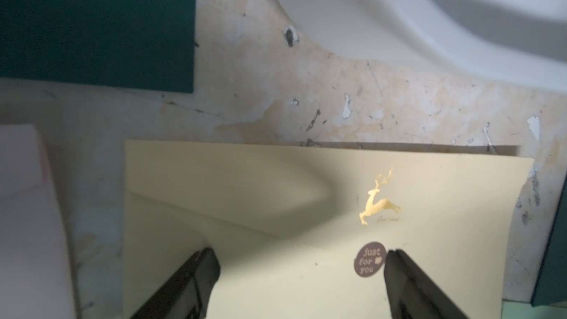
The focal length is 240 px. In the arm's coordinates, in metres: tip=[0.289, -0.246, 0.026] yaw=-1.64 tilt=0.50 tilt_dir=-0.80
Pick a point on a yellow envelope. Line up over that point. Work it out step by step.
Yellow envelope: at (273, 204)
Going straight down, the gripper lands at: (296, 245)
Offset right in the image ≈ -0.009 m
Offset up in the image ≈ 0.018 m
Image right, in the arm's axes = (cos(yaw), sin(yaw)) = (cos(-1.64), sin(-1.64)) = (-0.069, -0.998)
Image up, in the arm's axes = (-sin(yaw), cos(yaw)) = (0.998, -0.069)
Move = offset right × image right + offset up × image up = -0.009 × (-0.069, -0.998) + 0.018 × (0.998, -0.069) = (0.019, 0.008) m
Goal = tip + move = (0.289, -0.246) + (0.019, 0.008) = (0.308, -0.238) m
Length of the move = √(0.019² + 0.008²) = 0.021 m
Already lined up (within 0.02 m)? 0.021 ≥ 0.02, so no
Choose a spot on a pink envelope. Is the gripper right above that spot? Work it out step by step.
Pink envelope: at (24, 303)
Going straight down, the gripper lands at: (296, 245)
Offset right in the image ≈ -0.093 m
Offset up in the image ≈ -0.003 m
Image right, in the arm's axes = (cos(yaw), sin(yaw)) = (cos(-1.64), sin(-1.64)) = (-0.069, -0.998)
Image up, in the arm's axes = (-sin(yaw), cos(yaw)) = (0.998, -0.069)
Move = offset right × image right + offset up × image up = -0.093 × (-0.069, -0.998) + (-0.003) × (0.998, -0.069) = (0.003, 0.093) m
Goal = tip + move = (0.289, -0.246) + (0.003, 0.093) = (0.292, -0.153) m
Length of the move = √(0.003² + 0.093²) = 0.093 m
Lined up (within 0.02 m)? 0.093 ≥ 0.02, so no
